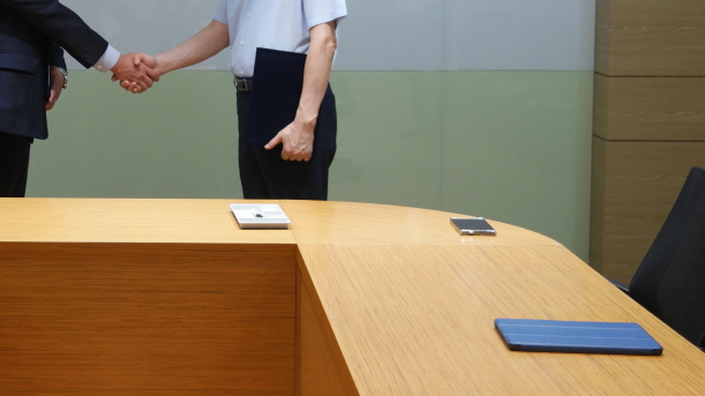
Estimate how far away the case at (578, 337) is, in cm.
235.9
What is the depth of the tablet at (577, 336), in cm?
235.9
